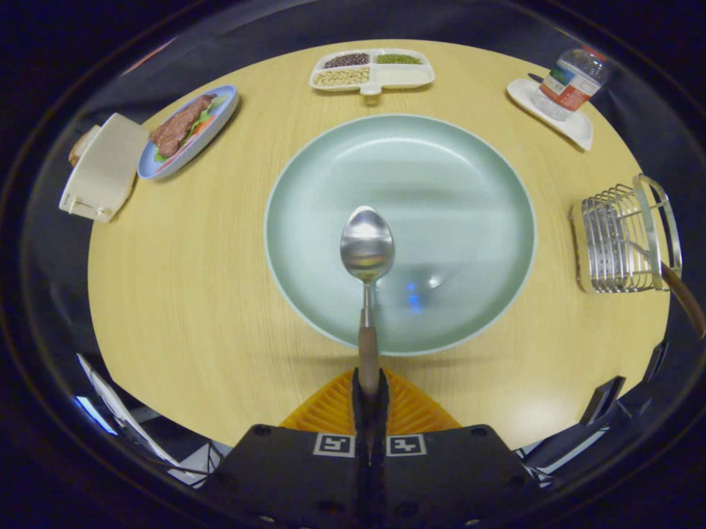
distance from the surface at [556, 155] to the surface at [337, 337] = 0.312 metres
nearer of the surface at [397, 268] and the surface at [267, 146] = The surface at [397, 268]
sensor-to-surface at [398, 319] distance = 0.161 metres
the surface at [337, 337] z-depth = 0.144 metres
